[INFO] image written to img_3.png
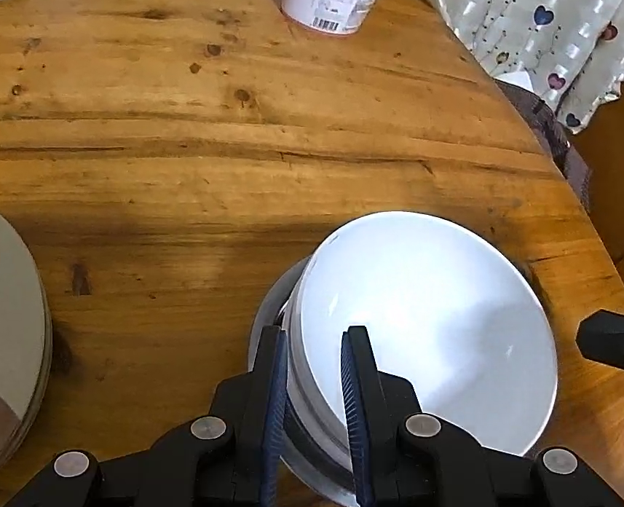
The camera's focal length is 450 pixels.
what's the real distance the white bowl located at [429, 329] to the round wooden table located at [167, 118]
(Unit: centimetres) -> 22.1 cm
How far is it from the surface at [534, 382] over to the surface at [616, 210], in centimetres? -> 99.6 cm
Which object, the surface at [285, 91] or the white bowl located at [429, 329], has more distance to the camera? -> the surface at [285, 91]
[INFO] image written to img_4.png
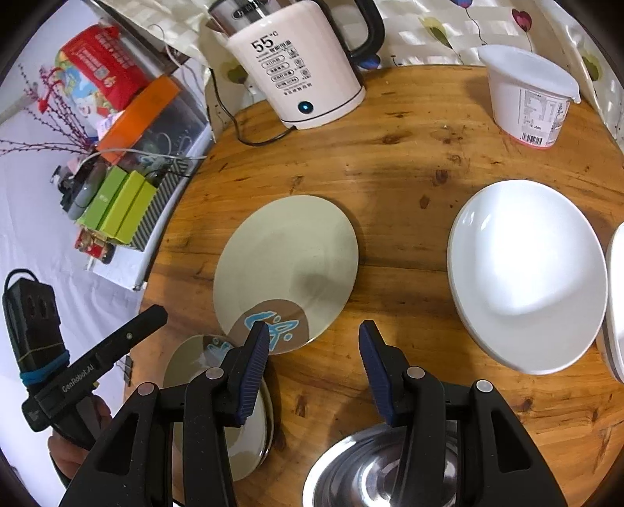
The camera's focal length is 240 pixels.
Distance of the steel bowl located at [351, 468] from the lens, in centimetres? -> 11.3 cm
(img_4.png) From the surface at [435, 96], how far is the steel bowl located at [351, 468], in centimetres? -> 41.0 cm
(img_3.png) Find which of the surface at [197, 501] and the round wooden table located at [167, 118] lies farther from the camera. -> the round wooden table located at [167, 118]
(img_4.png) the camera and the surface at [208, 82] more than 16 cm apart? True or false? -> true
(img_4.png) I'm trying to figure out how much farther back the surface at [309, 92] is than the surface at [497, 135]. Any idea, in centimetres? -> 7.5 cm
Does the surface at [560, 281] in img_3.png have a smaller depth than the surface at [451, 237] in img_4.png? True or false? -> false
